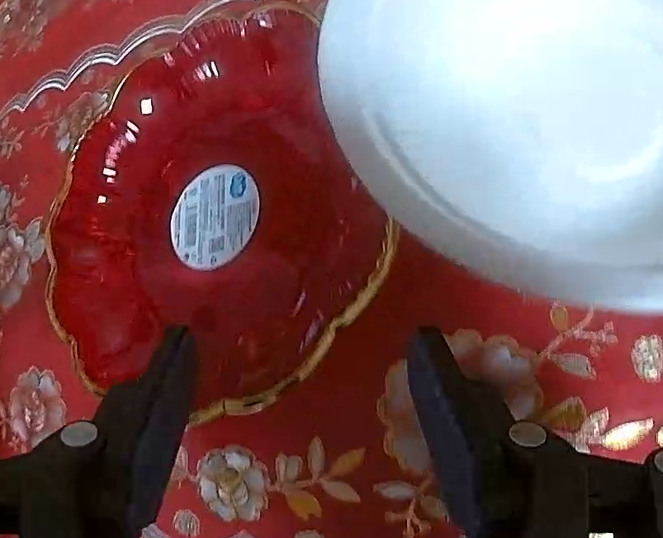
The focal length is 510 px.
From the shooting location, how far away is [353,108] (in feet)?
0.393

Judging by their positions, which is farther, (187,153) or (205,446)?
(187,153)

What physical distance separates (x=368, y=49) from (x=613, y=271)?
0.085 metres

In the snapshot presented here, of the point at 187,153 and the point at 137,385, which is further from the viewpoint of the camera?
the point at 187,153

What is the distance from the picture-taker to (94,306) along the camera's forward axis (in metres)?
0.192

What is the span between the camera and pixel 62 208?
206 mm

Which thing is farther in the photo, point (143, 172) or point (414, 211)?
point (143, 172)

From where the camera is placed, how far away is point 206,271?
0.635 feet

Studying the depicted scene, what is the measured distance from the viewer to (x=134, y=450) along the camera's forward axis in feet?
0.257

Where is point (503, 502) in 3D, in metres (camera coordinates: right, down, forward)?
(0.027, 0.037, 0.071)

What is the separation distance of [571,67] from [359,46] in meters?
0.078

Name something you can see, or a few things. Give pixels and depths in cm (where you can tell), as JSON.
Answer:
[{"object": "white bowl", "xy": [582, 59], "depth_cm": 14.8}, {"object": "red glass dish", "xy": [219, 216]}]

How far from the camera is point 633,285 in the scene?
81mm

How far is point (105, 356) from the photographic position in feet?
0.586

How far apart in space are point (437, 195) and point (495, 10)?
0.088 meters

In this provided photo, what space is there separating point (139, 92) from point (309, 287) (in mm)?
119

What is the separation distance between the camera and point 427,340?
0.112m

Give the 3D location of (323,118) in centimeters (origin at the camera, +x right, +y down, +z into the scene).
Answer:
(-0.3, -5.6, 18.5)
